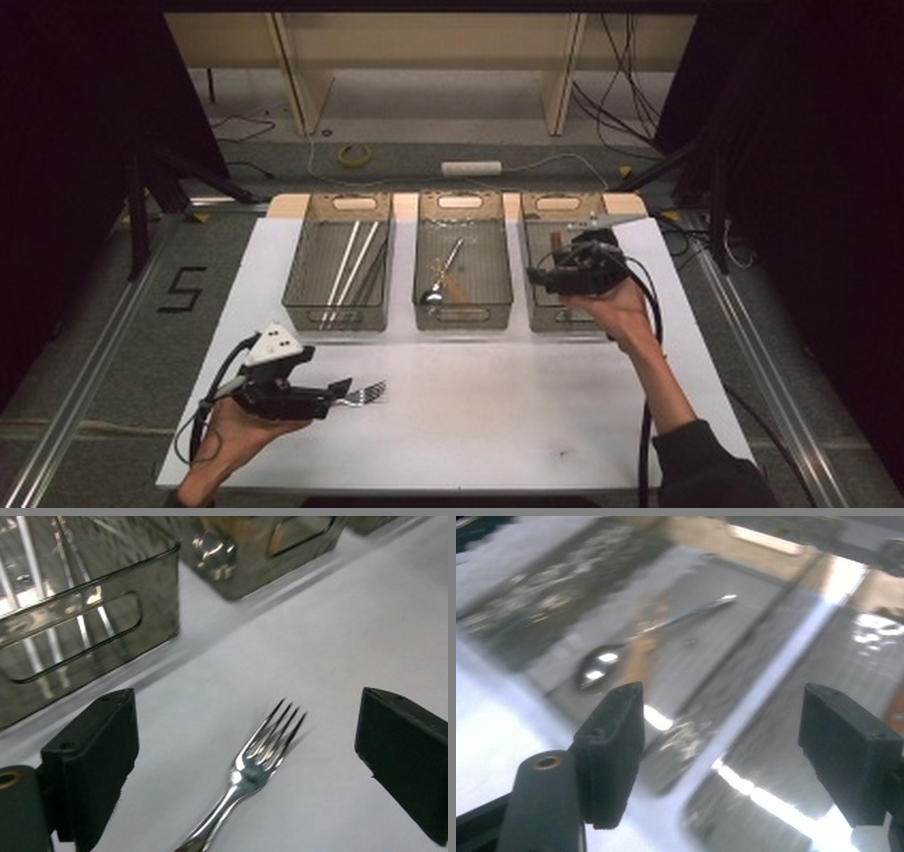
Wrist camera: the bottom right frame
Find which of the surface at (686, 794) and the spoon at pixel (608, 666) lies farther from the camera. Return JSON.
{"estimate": "spoon at pixel (608, 666)"}

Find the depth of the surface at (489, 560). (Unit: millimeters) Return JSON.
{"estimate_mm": 380}

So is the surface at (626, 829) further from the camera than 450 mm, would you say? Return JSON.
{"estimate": false}

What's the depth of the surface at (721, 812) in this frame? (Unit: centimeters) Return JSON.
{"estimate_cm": 20.7}

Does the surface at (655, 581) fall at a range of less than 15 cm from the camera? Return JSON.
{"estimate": false}

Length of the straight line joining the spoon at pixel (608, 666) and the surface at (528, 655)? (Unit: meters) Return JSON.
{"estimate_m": 0.096}

